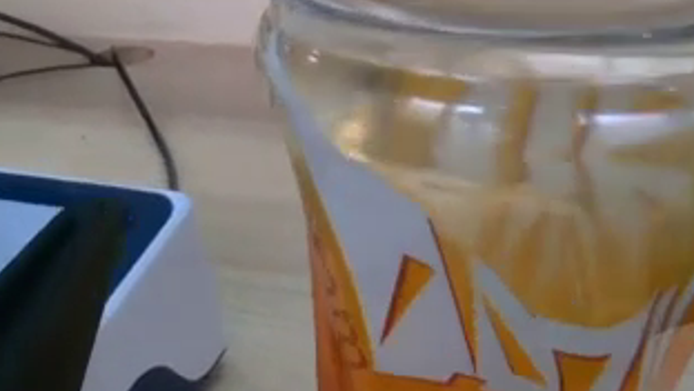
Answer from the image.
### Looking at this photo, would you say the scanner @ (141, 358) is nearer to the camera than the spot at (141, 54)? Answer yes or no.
Yes

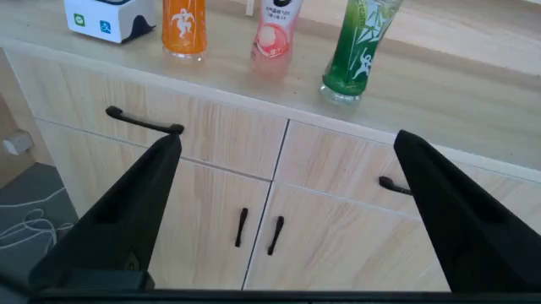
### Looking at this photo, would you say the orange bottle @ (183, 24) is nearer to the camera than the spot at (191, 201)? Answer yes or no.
Yes

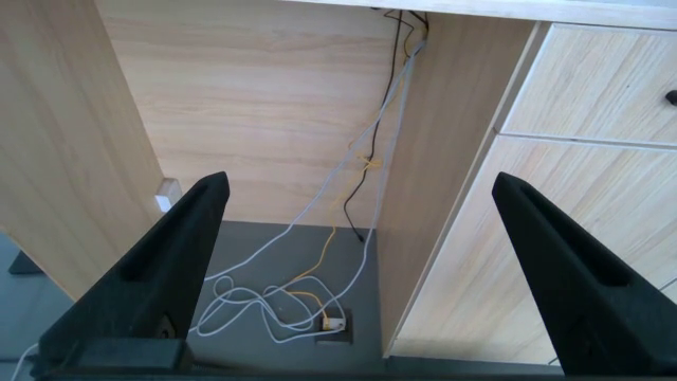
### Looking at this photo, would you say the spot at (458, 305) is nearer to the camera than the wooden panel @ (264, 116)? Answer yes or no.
Yes

